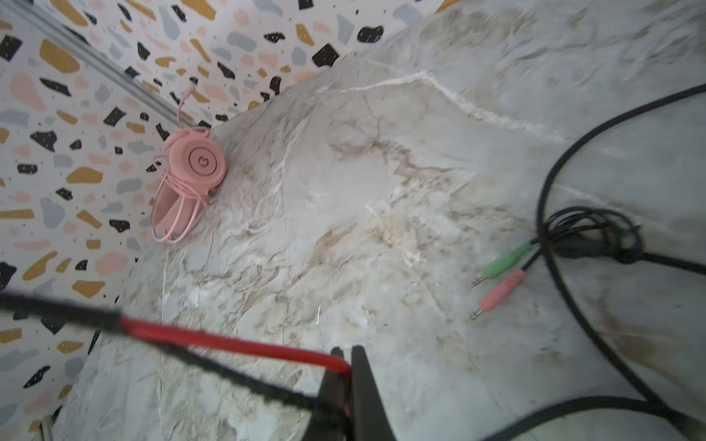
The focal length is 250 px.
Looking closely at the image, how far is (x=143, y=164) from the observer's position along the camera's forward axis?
69.2cm

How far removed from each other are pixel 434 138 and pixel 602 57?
0.440ft

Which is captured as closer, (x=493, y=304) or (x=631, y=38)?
(x=493, y=304)

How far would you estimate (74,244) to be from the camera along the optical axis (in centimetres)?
58.5

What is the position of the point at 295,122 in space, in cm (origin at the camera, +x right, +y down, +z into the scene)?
(-9.4, -16.0, 44.6)

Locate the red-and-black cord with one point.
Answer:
(236, 344)

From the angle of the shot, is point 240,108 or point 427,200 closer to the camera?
point 427,200

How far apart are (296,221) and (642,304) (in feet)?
0.988

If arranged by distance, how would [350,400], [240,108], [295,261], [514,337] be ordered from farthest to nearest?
1. [240,108]
2. [295,261]
3. [514,337]
4. [350,400]

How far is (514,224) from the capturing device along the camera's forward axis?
0.183 metres

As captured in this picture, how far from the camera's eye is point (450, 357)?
6.75 inches

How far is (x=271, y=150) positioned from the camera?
45.1 cm

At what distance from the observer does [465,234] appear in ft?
0.655

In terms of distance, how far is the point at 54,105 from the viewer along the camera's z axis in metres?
0.567

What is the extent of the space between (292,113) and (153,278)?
0.427 m

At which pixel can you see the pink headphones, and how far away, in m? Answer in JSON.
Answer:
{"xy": [199, 164], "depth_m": 0.473}

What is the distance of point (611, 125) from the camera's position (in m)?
0.174

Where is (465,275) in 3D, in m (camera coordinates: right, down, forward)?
(0.089, 0.041, 0.187)

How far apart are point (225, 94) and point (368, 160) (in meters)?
0.531
